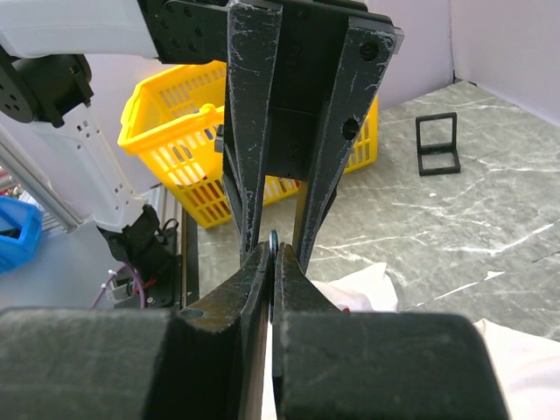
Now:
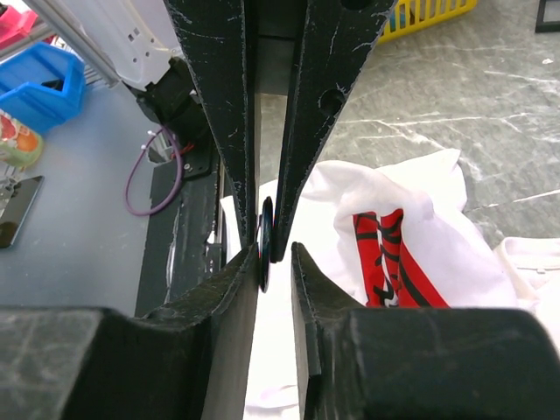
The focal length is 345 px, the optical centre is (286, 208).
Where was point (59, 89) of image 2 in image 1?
[16, 237]
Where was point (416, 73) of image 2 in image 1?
[343, 207]
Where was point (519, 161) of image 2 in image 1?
[431, 267]
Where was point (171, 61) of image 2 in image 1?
[144, 207]
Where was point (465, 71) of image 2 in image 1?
[378, 204]
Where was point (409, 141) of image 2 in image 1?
[346, 260]
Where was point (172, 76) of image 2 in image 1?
[144, 219]
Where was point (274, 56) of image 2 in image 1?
moved
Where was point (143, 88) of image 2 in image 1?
[120, 230]
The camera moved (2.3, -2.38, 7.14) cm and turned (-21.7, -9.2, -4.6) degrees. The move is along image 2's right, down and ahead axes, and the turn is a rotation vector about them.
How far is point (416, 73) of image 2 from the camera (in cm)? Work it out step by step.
Match in image 1: (343, 207)
Lens distortion: small
Corrected for the turn = (343, 207) rotated by (21.7, 9.2, 4.6) degrees = (415, 74)
Parallax in x = 415 - 416 = -1 px, too small to triangulate
Depth by eye ~ 49.2 cm
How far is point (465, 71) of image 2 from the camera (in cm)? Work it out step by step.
Match in image 1: (378, 204)
Lens distortion: small
Corrected for the turn = (378, 204) rotated by (21.7, 9.2, 4.6) degrees = (457, 73)
Parallax in x = 457 - 465 = -8 px, too small to triangulate
Depth by eye ~ 46.4 cm
